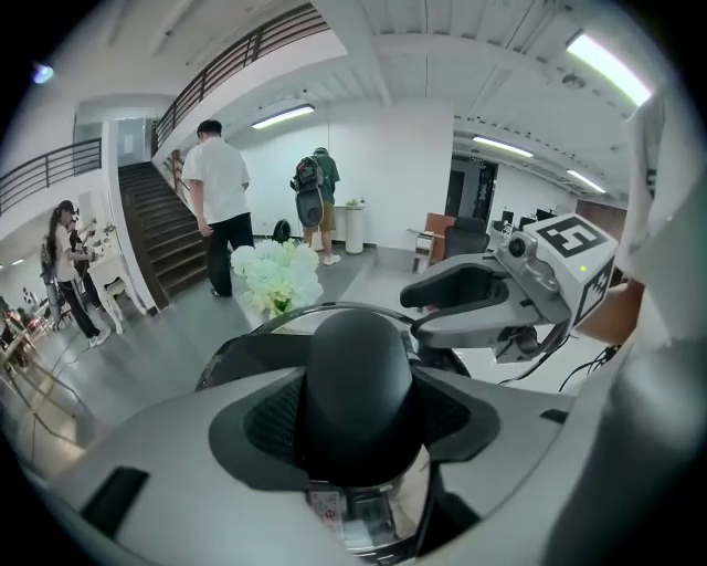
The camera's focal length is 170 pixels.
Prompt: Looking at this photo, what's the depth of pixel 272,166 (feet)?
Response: The camera is 9 feet from pixel 272,166.

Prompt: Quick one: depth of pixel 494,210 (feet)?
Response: Somewhere near 12 feet.

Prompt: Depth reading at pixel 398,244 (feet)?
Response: Estimated at 9 feet.

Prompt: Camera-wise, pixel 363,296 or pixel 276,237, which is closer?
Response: Pixel 363,296 is nearer the lens.

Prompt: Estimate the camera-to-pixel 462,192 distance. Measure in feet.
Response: About 13 feet.

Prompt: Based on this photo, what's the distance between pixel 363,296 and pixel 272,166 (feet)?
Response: Close to 10 feet.

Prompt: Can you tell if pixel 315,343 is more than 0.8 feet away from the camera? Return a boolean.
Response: false

